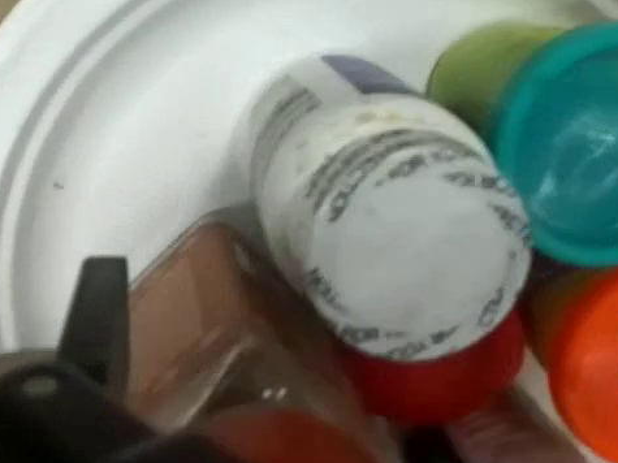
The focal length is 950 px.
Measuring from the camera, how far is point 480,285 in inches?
6.66

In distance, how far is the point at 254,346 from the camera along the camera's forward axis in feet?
0.615

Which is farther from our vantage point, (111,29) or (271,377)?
(111,29)

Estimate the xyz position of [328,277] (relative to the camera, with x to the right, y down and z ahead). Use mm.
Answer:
(3, 8, 163)

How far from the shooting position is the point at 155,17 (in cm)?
22.0

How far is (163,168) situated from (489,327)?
3.89 inches

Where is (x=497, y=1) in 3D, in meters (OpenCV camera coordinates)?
(0.044, -0.055, 0.230)

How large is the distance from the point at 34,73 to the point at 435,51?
0.098 m

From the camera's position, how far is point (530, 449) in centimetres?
20.2

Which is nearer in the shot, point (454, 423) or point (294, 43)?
point (454, 423)

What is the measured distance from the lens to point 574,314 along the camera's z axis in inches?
8.26

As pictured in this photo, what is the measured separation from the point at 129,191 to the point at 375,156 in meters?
0.094

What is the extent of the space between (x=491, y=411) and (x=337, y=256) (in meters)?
0.068

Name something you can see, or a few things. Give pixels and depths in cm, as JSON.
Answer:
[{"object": "crowded plate", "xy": [146, 65], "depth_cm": 22.6}, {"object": "white bottle", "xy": [402, 239], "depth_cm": 16.4}]

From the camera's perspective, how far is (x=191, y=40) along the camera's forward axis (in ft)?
0.742

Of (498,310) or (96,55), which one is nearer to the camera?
(498,310)

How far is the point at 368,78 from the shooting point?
204 millimetres

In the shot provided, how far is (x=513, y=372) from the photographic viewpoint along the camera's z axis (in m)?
0.215
